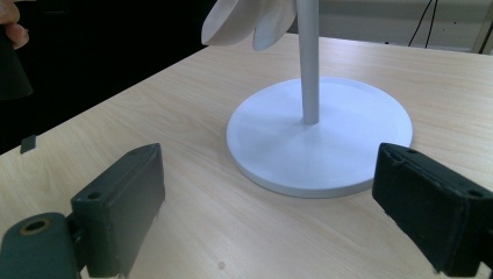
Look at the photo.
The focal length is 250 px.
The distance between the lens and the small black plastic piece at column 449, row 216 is 7.3 cm.
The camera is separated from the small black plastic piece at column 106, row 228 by 7.1 cm.
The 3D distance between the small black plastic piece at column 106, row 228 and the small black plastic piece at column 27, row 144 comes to 44.9 cm.
